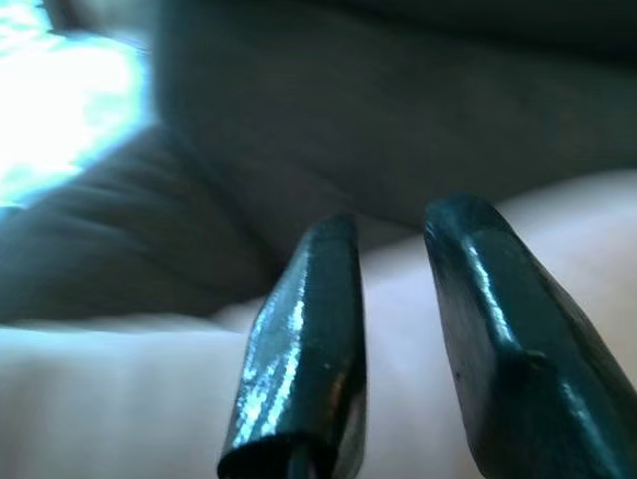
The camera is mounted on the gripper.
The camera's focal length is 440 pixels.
depth from camera for pixel column 311, row 257
Use centimetres. No need to be exact. 7
depth from camera for pixel column 181, row 159
Use centimetres. No need to be exact. 51
depth from camera for pixel column 510, row 255
Use centimetres. No need to be exact. 7
